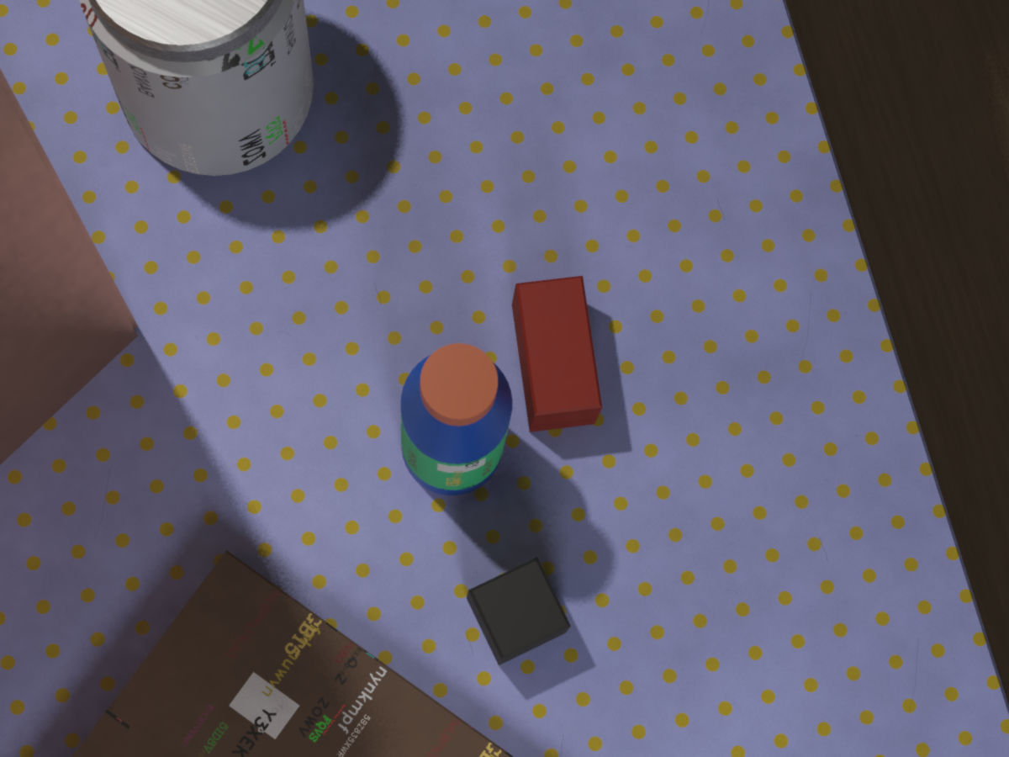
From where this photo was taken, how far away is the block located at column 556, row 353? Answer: 865 millimeters
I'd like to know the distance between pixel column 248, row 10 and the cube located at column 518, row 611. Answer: 273 millimeters
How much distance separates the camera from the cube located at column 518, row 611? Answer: 845 millimeters
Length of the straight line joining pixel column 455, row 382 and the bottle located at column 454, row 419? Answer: 14 millimeters
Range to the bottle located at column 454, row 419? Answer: 762 millimeters
